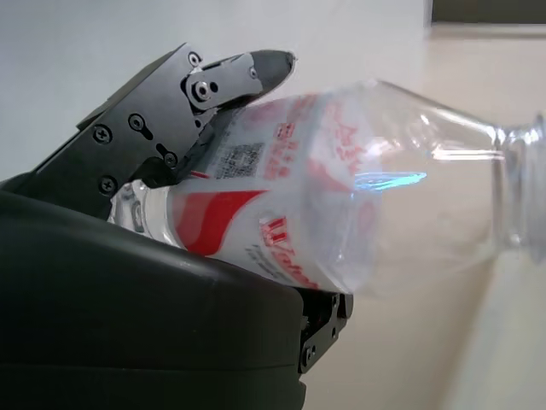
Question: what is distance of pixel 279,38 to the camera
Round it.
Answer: 35 centimetres

